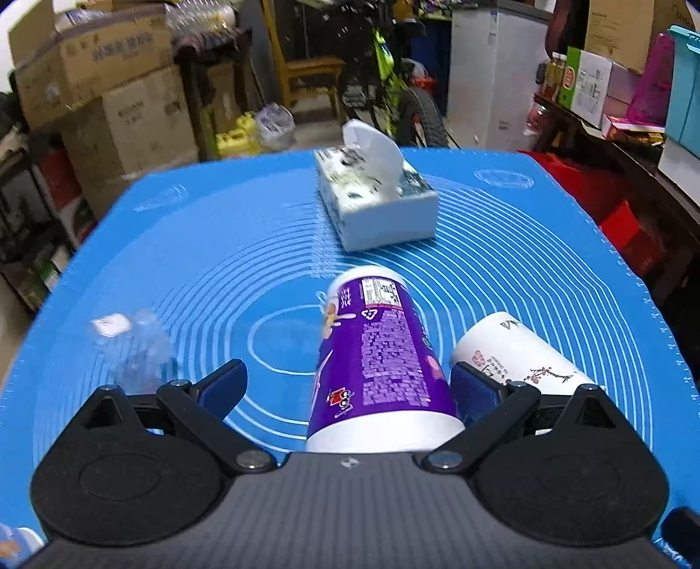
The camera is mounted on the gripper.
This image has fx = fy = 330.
Quick one: depth of the spot at (x=369, y=93)? 100.1cm
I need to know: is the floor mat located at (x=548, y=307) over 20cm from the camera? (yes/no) Can't see any floor mat
How far is the spot at (x=387, y=526) from me, looking through this camera? 4.2cm
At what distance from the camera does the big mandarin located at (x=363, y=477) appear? Not in this picture
